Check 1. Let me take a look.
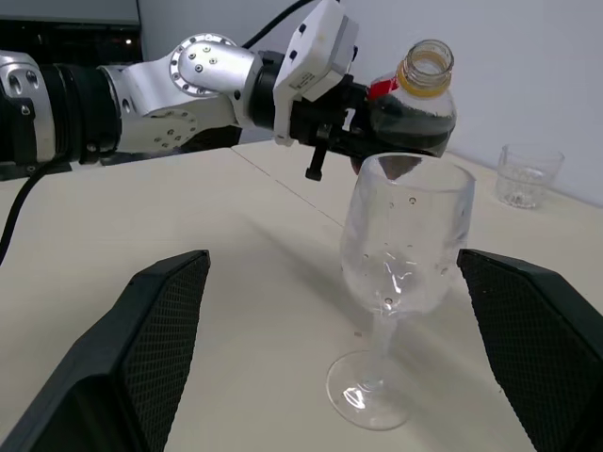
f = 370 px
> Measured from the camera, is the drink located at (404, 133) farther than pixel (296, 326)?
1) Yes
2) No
2
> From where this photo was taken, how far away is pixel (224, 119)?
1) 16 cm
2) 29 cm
2
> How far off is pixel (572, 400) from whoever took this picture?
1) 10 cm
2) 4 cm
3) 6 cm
3
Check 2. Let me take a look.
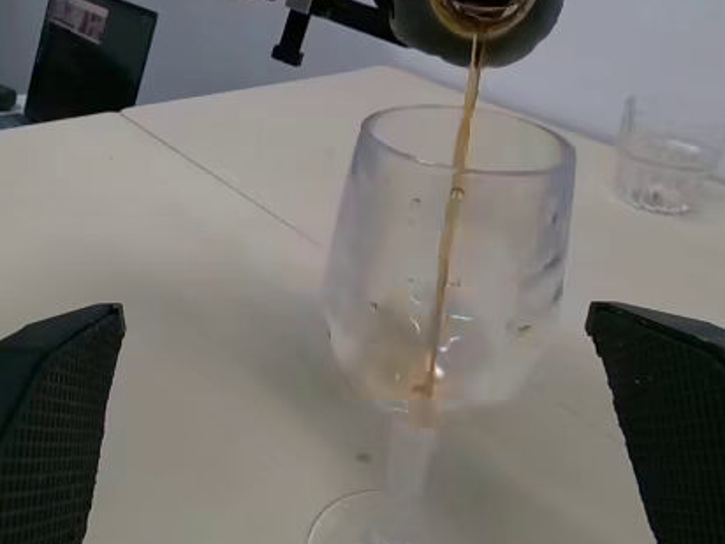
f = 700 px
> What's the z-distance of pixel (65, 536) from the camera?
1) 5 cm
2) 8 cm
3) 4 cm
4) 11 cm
2
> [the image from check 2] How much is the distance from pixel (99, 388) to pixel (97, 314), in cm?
1 cm
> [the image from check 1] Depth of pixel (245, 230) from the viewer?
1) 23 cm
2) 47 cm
2
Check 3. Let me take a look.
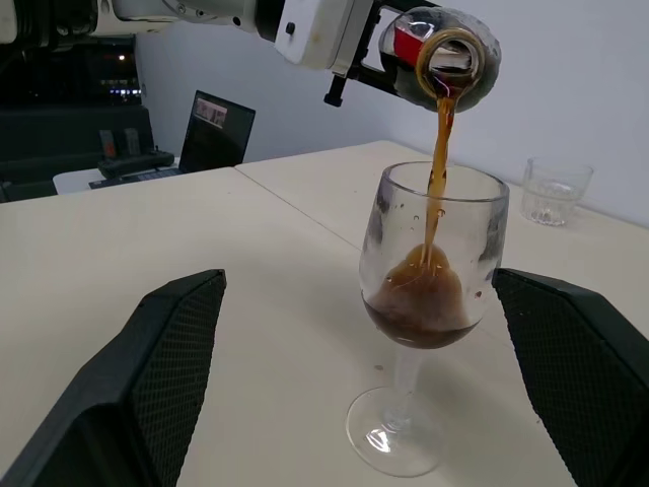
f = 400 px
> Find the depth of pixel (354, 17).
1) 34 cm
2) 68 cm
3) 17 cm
3
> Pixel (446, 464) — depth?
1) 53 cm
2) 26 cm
2
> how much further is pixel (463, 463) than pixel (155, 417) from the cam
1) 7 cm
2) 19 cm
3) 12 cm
2
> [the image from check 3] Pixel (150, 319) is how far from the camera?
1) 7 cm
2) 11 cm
1
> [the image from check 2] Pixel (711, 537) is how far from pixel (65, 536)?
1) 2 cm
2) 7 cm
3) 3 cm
2
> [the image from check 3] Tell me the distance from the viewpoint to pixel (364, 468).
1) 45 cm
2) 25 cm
2
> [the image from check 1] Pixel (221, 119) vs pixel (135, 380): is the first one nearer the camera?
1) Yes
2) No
2
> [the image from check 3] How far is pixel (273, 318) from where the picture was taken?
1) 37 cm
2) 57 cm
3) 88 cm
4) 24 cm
1
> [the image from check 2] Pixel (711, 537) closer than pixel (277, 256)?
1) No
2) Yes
2
